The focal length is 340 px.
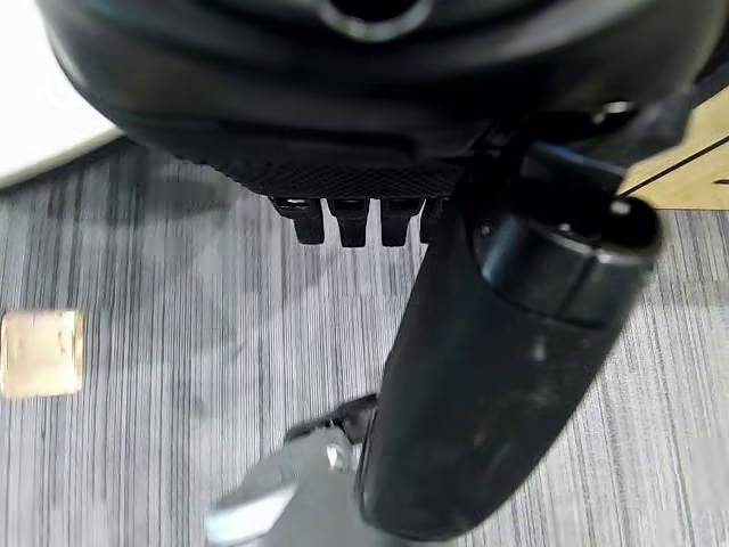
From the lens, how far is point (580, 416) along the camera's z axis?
683mm

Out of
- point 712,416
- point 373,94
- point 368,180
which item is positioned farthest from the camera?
point 712,416

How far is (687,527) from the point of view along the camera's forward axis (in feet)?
2.214

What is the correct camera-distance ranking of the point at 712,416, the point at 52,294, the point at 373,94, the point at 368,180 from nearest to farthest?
the point at 373,94, the point at 368,180, the point at 52,294, the point at 712,416

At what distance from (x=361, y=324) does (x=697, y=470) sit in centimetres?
76.4

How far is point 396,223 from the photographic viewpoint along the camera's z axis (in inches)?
5.40

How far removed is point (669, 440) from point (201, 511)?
894mm

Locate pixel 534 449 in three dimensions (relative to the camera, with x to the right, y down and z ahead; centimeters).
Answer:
(3.0, 3.2, 6.8)

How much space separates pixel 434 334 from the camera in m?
0.062

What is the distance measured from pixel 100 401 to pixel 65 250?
0.842 ft

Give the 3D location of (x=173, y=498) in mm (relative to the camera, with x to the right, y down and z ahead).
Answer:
(-323, 324, 532)

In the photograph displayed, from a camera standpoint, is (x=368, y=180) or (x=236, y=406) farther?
(x=236, y=406)

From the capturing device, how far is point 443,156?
59 mm

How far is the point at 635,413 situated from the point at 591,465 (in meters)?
0.153

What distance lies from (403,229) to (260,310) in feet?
1.738

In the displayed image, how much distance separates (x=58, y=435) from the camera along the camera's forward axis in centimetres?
51.9

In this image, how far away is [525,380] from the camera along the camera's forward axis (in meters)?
0.057

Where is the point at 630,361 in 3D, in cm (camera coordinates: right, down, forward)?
(53.0, 15.7, 74.1)

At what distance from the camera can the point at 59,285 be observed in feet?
1.826

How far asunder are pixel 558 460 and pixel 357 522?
24.67 inches

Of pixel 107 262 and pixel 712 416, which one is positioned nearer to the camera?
pixel 107 262

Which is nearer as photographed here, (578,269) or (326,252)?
(578,269)

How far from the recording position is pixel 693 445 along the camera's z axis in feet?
2.376
